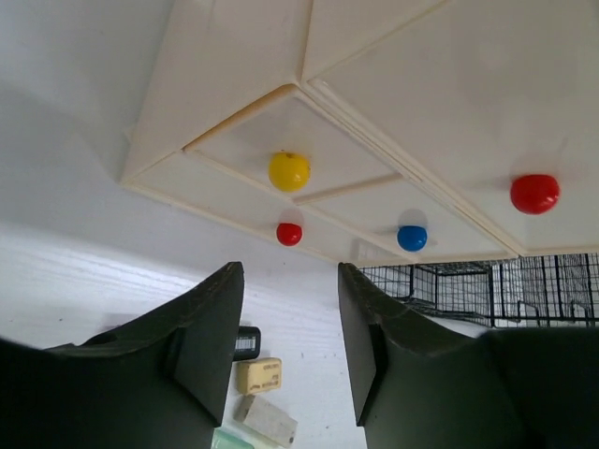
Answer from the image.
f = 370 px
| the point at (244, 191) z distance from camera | 0.21 meters |
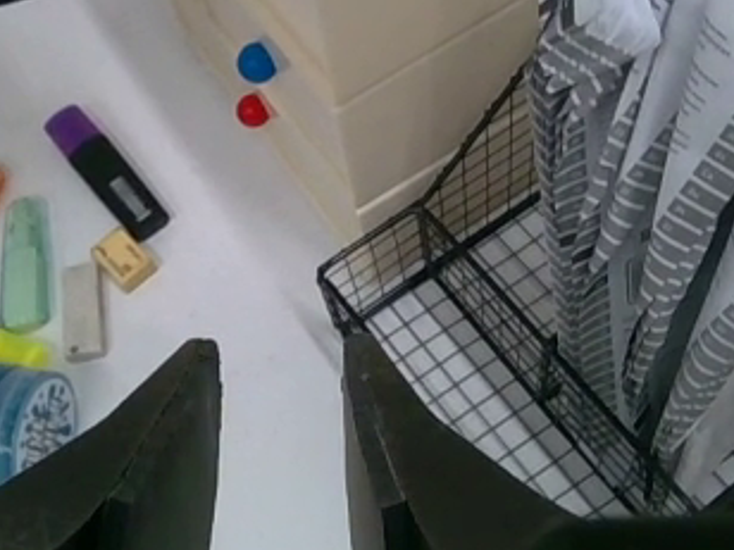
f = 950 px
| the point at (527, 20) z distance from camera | 0.39 meters |
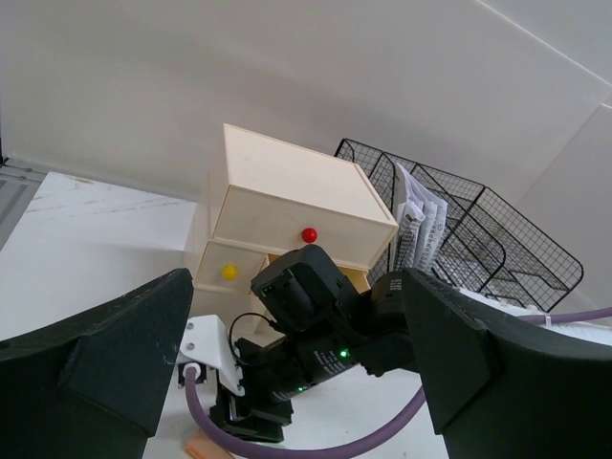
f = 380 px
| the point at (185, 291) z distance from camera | 0.14 meters |
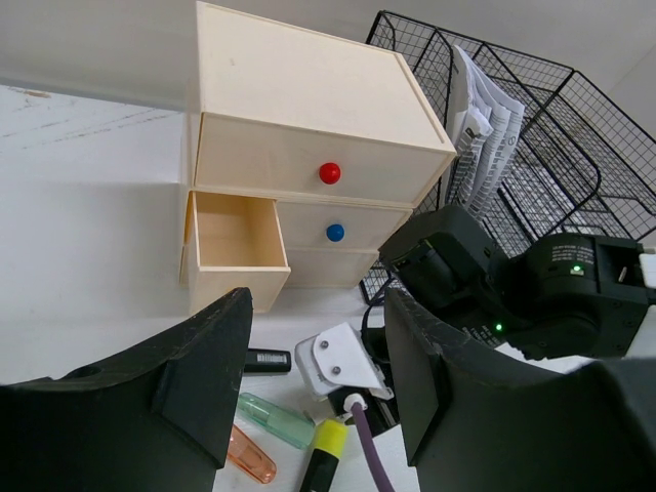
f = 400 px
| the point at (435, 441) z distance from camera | 0.08 meters |
